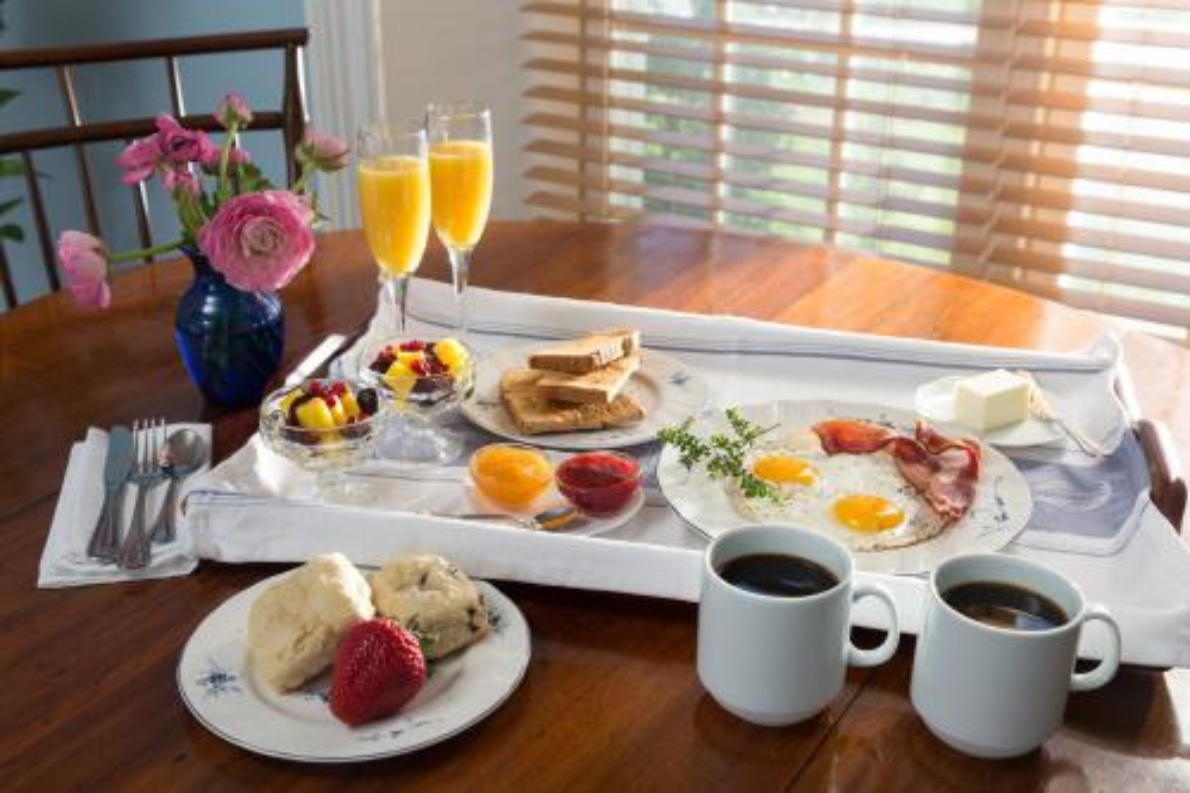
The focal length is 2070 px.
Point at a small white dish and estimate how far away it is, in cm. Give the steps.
Position in the image: (310, 710)
Opposite edges: (182, 696), (520, 682)
Size in the image = sqrt((520 - 182)^2 + (696 - 682)^2) = 338 px
Real size: about 19.7 cm
Depth = focal length * real size / size in the image = 2070 * 19.7 / 338 = 120.6 cm
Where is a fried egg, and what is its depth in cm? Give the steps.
Position in the image: (836, 496)
Opposite edges: (729, 484), (943, 525)
Size in the image = sqrt((943 - 729)^2 + (525 - 484)^2) = 218 px
Real size: about 14.6 cm
Depth = focal length * real size / size in the image = 2070 * 14.6 / 218 = 138.6 cm
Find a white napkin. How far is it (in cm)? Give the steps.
Position in the image: (86, 515)
Opposite edges: (39, 575), (210, 441)
Size in the image = sqrt((210 - 39)^2 + (575 - 441)^2) = 217 px
Real size: about 14.6 cm
Depth = focal length * real size / size in the image = 2070 * 14.6 / 217 = 139.3 cm
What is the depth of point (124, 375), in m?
1.636
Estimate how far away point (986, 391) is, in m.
1.477
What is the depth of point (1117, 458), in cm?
144.2
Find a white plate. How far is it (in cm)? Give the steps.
Position in the image: (924, 556)
Opposite edges: (658, 465), (1029, 513)
Size in the image = sqrt((1029 - 658)^2 + (513 - 465)^2) = 374 px
Real size: about 24.8 cm
Depth = focal length * real size / size in the image = 2070 * 24.8 / 374 = 137.3 cm
